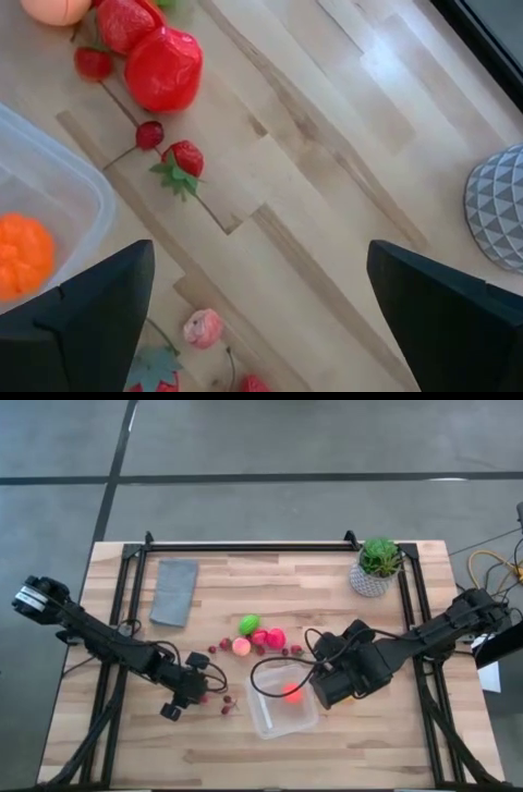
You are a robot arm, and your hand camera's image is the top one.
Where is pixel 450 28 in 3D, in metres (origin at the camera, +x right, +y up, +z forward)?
(0.217, 0.193, 0.420)

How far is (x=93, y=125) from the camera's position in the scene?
266 mm

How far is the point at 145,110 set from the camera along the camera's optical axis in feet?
0.924

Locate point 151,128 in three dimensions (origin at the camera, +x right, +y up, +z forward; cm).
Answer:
(-8.3, 5.2, 26.3)

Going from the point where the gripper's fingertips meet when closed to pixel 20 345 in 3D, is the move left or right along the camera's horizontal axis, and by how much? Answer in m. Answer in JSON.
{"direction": "left", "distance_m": 0.036}

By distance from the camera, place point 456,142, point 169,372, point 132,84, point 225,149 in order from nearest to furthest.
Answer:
point 169,372 → point 132,84 → point 225,149 → point 456,142

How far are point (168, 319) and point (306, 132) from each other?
0.198 metres

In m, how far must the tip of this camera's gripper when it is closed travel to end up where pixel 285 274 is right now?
0.189

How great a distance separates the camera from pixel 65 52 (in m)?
0.270

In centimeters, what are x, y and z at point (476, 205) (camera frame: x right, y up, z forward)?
(20.6, -0.9, 35.3)

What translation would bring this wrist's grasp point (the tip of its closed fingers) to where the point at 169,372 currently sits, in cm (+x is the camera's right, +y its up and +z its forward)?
(-6.4, -9.8, 11.8)

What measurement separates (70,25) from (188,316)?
250 mm

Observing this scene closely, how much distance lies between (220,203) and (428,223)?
0.205 meters

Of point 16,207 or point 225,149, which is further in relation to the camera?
point 225,149

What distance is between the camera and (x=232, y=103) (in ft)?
1.013

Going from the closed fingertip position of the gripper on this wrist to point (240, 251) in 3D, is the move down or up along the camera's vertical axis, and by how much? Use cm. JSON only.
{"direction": "down", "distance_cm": 2.6}

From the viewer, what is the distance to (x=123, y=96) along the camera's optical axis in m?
0.278

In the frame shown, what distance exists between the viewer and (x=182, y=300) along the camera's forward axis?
261mm

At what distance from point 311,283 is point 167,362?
128 millimetres

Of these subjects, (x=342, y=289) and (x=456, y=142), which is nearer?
(x=342, y=289)

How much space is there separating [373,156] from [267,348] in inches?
7.83

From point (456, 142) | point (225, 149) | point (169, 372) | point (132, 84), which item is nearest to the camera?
point (169, 372)

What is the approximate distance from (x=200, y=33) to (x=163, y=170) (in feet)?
0.465

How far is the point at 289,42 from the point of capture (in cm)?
34.2

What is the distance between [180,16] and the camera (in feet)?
1.018

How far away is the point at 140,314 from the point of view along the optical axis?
9.1 cm

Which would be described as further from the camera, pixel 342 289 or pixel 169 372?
pixel 342 289
